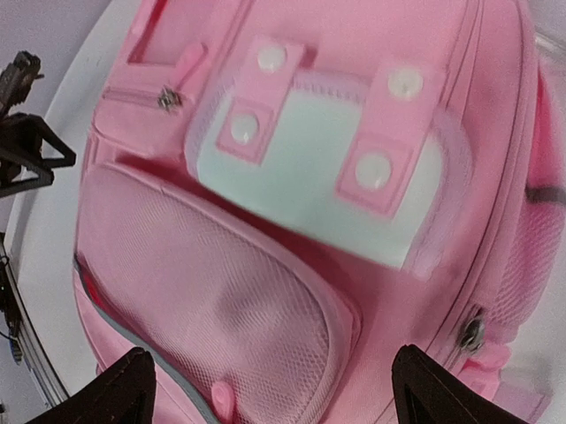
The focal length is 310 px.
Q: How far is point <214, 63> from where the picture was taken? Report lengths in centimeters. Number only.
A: 14.5
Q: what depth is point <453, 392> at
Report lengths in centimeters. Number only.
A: 6.2
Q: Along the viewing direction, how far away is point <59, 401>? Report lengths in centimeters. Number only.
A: 36.1
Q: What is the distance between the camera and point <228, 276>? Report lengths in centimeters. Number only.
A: 13.1
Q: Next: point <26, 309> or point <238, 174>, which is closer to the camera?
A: point <238, 174>
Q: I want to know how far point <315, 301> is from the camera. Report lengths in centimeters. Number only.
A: 11.2
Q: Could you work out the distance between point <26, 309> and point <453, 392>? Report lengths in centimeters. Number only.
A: 70.1
